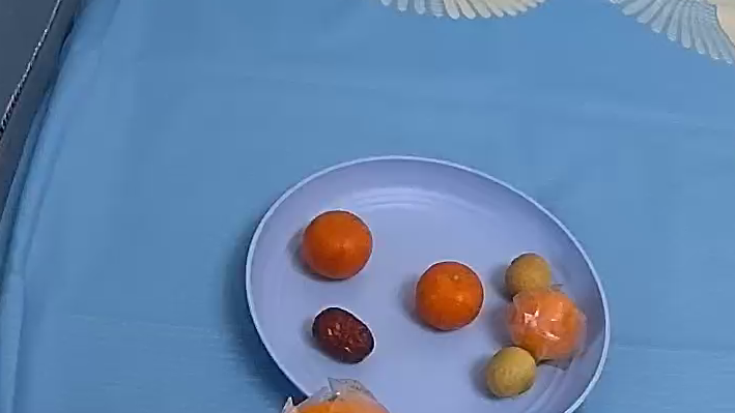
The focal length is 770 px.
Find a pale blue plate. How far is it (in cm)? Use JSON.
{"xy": [423, 209], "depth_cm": 47.1}
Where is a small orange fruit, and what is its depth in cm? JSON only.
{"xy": [447, 293], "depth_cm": 40.9}
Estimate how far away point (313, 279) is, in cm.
42.8
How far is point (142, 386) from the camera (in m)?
0.375
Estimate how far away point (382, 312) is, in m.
0.423
